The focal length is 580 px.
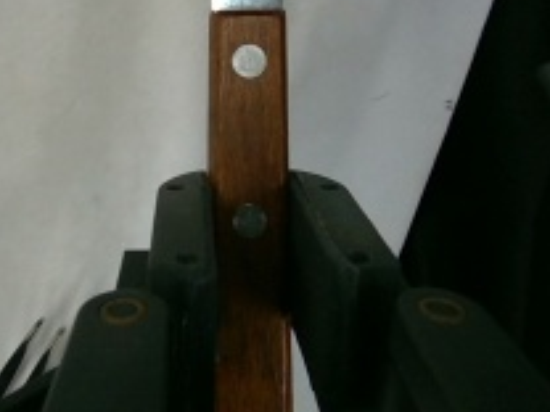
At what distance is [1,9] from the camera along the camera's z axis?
137 mm

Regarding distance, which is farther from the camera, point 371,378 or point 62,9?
point 62,9

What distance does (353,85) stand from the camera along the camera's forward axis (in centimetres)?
16.8

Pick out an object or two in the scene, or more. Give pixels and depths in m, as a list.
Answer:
- knife [249,191]: 0.086 m

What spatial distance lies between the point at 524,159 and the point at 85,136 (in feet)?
0.509

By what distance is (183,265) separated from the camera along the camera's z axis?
7.2 cm

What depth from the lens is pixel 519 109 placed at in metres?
0.208

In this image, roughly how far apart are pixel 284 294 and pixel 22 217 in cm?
8.7

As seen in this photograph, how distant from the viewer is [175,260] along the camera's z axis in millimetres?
72

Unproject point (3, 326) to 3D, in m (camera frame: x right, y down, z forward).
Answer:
(-0.071, 0.032, 0.143)

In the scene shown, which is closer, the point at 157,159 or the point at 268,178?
the point at 268,178

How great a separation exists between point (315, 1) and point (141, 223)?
0.261 feet

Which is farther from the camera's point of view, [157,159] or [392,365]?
[157,159]

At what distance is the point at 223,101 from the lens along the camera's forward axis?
0.083 meters

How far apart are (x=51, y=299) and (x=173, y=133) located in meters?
0.055

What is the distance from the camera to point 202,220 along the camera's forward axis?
0.082 metres

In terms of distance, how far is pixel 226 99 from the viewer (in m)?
0.083

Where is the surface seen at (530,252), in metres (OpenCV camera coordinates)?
(0.094, 0.017, 0.229)
